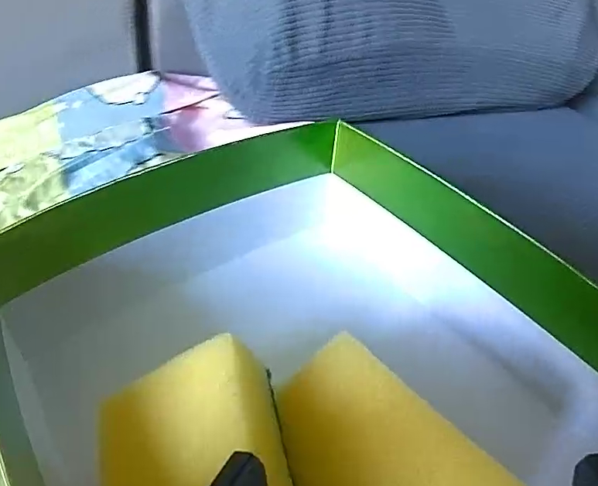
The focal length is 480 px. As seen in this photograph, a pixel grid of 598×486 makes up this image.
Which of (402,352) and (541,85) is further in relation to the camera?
(541,85)

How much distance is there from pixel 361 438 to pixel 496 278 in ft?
0.468

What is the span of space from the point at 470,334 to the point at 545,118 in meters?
0.507

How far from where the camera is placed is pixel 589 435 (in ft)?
0.568

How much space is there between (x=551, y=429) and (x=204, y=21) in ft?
1.399

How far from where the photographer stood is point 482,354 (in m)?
0.215

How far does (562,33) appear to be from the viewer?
1.925 ft

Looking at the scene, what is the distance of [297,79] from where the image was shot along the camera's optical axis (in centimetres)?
40.9

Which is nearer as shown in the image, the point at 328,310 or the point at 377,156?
the point at 328,310

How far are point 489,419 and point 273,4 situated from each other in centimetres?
36.2

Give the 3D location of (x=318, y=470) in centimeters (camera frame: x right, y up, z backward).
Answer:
(0.4, -7.4, -14.3)

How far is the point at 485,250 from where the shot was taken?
0.249m

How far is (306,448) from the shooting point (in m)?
0.150

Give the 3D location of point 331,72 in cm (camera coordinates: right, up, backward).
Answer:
(2.2, 15.9, -42.3)

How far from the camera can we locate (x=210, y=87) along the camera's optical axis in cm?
56.2

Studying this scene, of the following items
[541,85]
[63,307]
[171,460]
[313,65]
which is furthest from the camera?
[541,85]

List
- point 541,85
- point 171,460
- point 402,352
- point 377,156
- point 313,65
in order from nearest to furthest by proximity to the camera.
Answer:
point 171,460, point 402,352, point 377,156, point 313,65, point 541,85

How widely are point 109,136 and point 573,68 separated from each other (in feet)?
2.141

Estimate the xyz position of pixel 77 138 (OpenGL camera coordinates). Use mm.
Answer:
(-235, 115, -451)

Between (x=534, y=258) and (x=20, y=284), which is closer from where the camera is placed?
(x=534, y=258)

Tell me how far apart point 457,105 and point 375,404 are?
0.475m

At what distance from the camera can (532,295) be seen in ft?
0.748

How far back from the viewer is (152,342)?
0.222 meters
